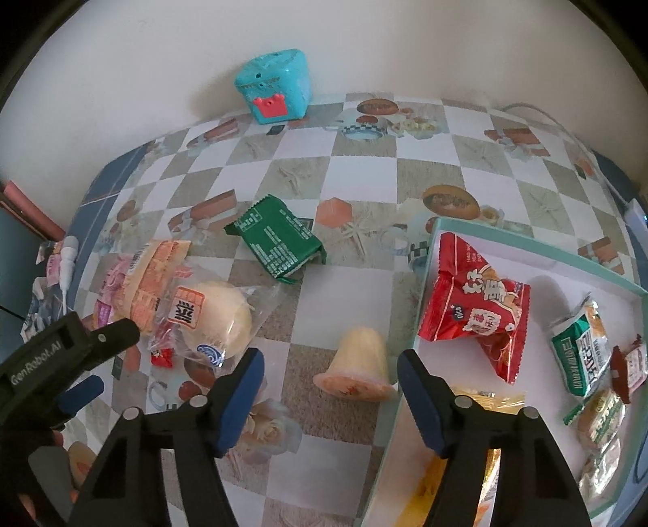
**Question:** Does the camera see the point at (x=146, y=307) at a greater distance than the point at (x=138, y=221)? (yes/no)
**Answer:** no

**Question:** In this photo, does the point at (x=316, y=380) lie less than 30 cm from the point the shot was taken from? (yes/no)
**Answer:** yes

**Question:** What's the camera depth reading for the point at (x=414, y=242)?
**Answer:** Depth: 18.2 cm.

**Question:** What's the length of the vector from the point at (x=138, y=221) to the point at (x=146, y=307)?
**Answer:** ~17.2 cm

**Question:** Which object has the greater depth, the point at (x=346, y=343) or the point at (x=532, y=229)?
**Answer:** The point at (x=532, y=229) is farther.

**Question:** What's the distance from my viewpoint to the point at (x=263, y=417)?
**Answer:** The camera is 15.3 cm from the point at (x=263, y=417).

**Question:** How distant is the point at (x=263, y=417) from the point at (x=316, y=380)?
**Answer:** Looks like 5.8 cm.

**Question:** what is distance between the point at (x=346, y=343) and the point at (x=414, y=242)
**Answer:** It's about 9.5 cm.

